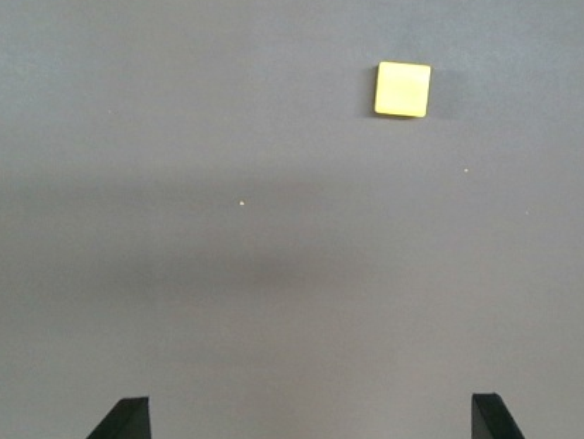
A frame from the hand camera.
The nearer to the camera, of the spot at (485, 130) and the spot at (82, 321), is the spot at (485, 130).
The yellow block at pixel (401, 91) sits 53.9 centimetres from the camera.
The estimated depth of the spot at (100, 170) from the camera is 62.4 centimetres.
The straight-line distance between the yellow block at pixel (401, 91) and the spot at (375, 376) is 32.7 centimetres.
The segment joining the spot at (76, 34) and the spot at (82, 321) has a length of 32.2 centimetres.
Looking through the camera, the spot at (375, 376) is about 63.5 centimetres away.
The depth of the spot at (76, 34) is 59.6 centimetres.
